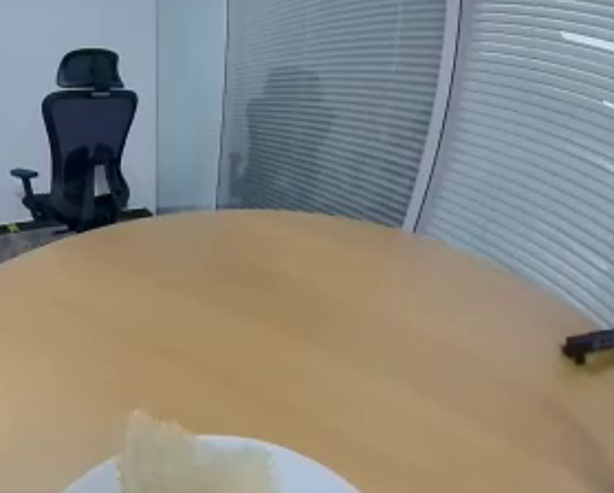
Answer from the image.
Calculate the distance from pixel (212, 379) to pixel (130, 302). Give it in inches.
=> Between pixel (212, 379) and pixel (130, 302), the distance is 4.4 in.
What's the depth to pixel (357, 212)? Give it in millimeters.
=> Relative to the camera, pixel (357, 212) sits at a depth of 1092 mm.
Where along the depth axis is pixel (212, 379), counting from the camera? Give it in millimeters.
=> Along the camera's viewing axis, pixel (212, 379) is 185 mm out.
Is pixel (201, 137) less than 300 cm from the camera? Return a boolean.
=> True
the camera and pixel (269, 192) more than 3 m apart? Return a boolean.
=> False
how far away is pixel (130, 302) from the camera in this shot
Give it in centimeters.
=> From the viewpoint of this photo, pixel (130, 302) is 24.3 cm away.
